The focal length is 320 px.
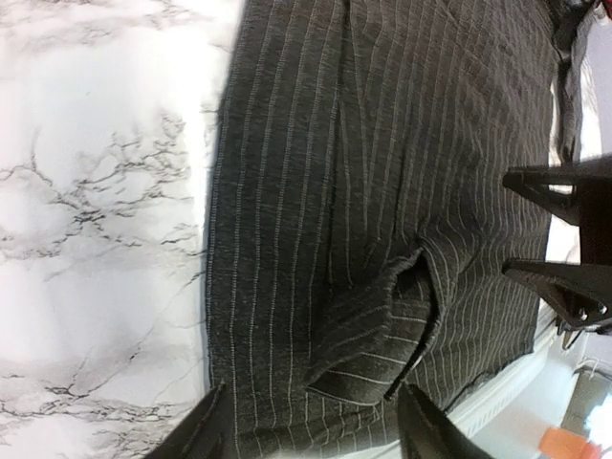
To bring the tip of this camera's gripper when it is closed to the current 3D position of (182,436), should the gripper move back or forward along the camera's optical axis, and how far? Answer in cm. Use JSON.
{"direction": "back", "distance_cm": 3.0}

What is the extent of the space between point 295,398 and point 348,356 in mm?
57

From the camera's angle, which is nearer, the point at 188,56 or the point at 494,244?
the point at 188,56

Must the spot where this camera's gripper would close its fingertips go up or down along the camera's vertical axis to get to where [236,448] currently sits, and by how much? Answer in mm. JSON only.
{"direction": "down", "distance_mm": 56}

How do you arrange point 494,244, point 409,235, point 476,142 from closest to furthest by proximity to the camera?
1. point 409,235
2. point 476,142
3. point 494,244

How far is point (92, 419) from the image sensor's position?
12.6cm

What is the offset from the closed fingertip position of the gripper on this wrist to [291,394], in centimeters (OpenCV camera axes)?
(-1.2, 3.1, 6.5)

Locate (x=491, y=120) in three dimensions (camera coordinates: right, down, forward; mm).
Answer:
(151, -96, 230)

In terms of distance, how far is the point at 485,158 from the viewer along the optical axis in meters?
0.229

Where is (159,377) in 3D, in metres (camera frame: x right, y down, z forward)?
(-0.078, 0.072, 0.142)

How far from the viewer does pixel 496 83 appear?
22.5 cm

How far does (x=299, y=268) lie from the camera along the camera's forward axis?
0.162 m

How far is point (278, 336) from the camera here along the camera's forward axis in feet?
0.508

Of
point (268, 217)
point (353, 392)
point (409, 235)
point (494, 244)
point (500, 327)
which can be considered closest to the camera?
point (353, 392)

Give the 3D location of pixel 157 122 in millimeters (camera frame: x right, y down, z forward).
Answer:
(-70, -51, 129)

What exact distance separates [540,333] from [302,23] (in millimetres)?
459

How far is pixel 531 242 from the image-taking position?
0.275 meters

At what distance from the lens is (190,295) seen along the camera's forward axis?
147mm

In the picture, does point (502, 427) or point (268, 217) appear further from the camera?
point (502, 427)

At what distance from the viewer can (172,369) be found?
14.5 centimetres

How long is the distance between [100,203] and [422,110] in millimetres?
191

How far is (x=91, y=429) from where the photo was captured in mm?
125

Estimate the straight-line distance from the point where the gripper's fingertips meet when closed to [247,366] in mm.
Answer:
61

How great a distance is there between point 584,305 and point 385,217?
0.450ft

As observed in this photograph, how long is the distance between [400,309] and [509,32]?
11.92 inches

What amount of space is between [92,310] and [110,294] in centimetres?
1.3

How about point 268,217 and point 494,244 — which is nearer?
point 268,217
